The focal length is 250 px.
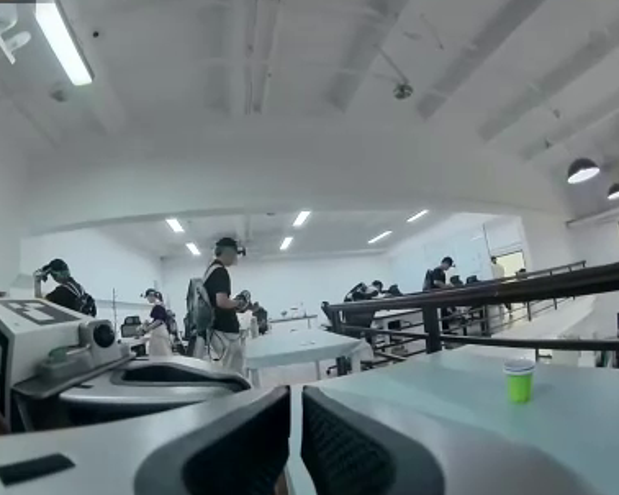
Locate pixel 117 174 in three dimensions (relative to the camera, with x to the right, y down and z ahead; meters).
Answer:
(-2.208, -0.883, 2.356)

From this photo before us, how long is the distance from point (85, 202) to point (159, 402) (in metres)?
3.292

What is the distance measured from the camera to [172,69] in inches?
82.63

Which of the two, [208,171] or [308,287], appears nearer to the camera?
[208,171]

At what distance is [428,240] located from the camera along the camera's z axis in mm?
5594

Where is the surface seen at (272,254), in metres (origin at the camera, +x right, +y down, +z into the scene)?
(-0.833, 0.164, 5.519)

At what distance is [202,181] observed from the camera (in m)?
2.617

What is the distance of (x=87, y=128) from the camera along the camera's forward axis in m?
2.249

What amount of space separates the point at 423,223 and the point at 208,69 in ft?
16.816

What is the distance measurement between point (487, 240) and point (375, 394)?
5813 millimetres

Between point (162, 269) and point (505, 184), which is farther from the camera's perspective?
point (162, 269)

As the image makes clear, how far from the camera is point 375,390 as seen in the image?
2.302 ft

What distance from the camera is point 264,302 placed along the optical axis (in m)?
5.313

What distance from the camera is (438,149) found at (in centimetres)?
371.3

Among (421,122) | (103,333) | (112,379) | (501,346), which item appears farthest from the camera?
(421,122)

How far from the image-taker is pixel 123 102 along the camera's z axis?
7.272ft

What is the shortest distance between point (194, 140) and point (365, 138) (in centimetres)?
229.1

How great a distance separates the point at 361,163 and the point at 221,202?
74.27 inches

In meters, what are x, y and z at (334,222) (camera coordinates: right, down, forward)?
(0.562, -0.564, 5.425)

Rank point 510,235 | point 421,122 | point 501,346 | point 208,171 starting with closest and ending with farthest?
point 501,346 < point 208,171 < point 421,122 < point 510,235

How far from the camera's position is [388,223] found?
5.582 m

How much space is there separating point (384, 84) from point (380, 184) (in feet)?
4.453

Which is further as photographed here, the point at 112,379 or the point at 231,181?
the point at 231,181
